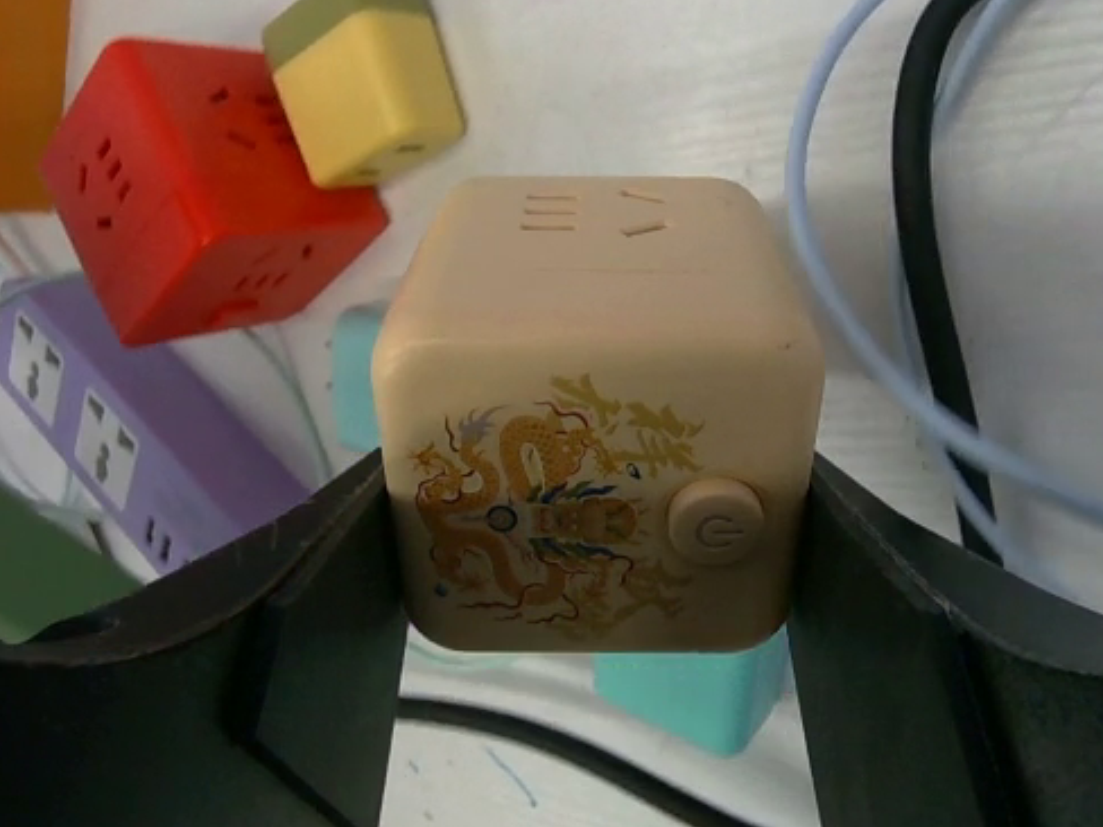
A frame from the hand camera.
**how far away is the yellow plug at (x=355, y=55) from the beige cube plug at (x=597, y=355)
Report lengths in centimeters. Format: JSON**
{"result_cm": 14.8}

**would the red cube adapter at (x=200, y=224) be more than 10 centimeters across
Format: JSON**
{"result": false}

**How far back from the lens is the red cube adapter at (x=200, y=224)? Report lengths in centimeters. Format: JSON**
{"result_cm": 20.9}

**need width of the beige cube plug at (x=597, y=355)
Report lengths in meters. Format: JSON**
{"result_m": 0.052}

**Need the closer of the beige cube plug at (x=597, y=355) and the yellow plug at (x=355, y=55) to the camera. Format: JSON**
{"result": "beige cube plug"}

